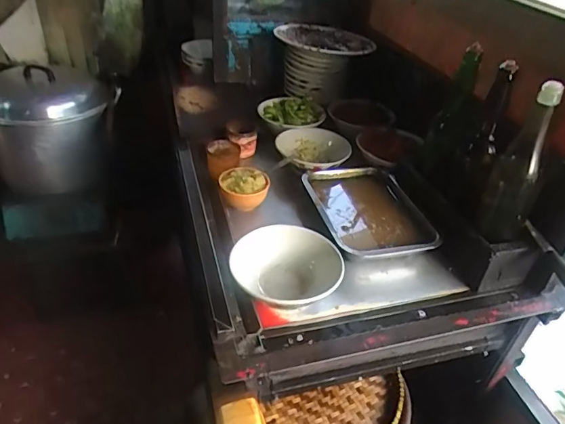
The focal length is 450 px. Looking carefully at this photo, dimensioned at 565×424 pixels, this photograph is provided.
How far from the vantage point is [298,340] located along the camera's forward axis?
60.1cm

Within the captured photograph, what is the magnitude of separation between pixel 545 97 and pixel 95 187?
1255 millimetres

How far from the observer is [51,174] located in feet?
4.488

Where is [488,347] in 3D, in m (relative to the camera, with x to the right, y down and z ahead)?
(0.348, 0.230, 0.764)

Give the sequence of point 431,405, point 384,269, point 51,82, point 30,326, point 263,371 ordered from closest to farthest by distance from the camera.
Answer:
point 263,371, point 384,269, point 431,405, point 51,82, point 30,326

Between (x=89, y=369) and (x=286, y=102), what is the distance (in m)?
1.062

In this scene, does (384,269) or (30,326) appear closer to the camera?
(384,269)

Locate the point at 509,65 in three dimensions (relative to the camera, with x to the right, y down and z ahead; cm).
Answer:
(31.3, -20.2, 62.1)

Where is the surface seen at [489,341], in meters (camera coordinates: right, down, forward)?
(0.348, 0.217, 0.759)

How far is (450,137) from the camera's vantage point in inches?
29.09

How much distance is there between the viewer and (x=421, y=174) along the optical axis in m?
0.797

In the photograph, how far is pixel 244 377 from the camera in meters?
0.553

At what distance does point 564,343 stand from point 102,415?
159.4cm

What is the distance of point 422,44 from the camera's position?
92.5 cm

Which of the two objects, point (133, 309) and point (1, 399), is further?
point (133, 309)

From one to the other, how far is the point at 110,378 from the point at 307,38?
1.144m

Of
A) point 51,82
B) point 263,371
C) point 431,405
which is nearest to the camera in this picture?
point 263,371

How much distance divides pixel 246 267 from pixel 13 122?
3.005 ft

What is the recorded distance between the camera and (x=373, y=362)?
0.703 metres

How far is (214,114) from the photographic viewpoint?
104.7 cm

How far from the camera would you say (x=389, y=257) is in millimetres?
733

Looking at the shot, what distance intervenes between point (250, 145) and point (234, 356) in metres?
0.466
